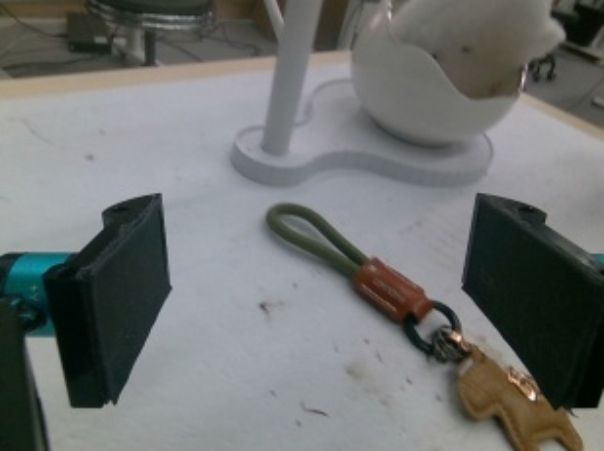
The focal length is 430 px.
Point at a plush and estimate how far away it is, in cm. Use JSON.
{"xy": [481, 26], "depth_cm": 28.6}
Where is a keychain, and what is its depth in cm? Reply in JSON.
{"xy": [499, 393], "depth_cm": 18.6}
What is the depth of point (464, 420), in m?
0.182
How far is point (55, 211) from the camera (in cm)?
23.1
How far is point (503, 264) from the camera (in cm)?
9.0
